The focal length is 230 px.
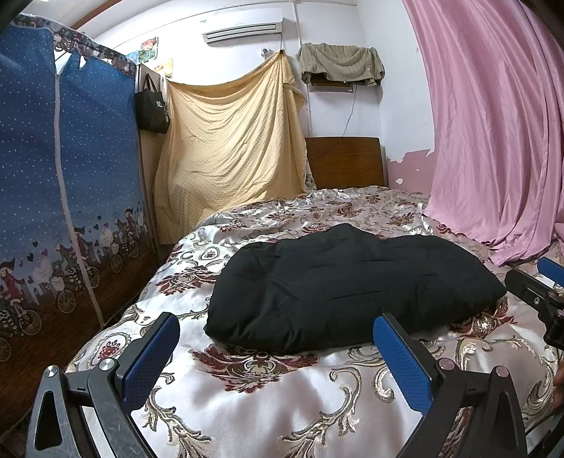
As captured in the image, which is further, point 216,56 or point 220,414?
point 216,56

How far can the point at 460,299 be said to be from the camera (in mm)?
273

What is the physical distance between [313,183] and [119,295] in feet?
5.511

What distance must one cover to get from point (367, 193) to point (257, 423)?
6.135 feet

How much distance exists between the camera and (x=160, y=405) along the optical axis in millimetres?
135

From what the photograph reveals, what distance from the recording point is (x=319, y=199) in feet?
5.555

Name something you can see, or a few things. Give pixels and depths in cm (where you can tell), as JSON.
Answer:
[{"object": "yellow sheet", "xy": [235, 144], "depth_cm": 166.0}, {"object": "blue fabric wardrobe", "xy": [53, 197]}, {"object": "pink curtain", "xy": [500, 136]}, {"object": "black padded garment", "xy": [341, 284], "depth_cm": 31.3}, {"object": "shiny floral cover", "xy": [280, 397], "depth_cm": 15.8}]

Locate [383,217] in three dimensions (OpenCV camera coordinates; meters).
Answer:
(0.496, -0.065, 1.067)

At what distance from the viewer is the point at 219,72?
6.001 feet

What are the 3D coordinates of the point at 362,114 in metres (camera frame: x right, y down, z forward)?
(0.774, -1.125, 1.971)

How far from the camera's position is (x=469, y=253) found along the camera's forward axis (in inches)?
14.59

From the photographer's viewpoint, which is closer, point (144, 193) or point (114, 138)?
point (114, 138)

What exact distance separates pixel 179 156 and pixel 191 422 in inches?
67.20

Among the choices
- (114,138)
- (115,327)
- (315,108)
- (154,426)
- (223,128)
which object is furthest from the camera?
(315,108)

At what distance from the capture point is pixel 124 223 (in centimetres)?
99.2

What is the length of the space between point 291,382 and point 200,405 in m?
0.084

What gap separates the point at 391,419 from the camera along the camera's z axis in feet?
0.385

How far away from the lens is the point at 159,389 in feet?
0.512
